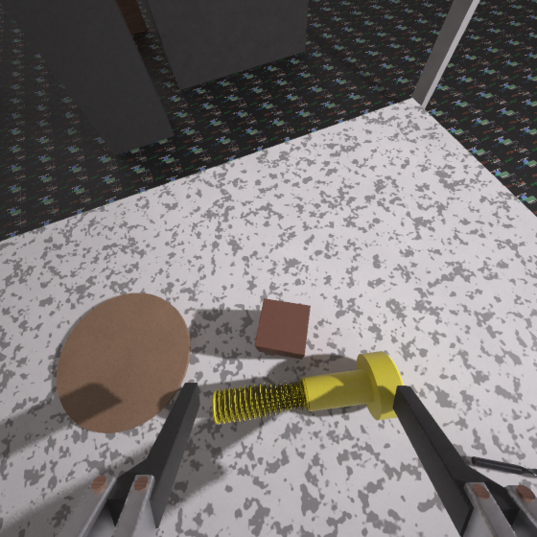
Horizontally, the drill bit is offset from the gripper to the right.
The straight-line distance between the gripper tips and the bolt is 1.9 cm.
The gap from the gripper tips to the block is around 4.0 cm.
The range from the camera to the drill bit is 15.3 cm.
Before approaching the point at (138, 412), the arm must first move 10.4 cm to the left and 3.9 cm down.
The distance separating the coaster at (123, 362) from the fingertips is 13.2 cm.
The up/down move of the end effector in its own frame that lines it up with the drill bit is 4.9 cm down.
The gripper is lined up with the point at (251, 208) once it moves 3.4 cm to the left and 8.6 cm up.
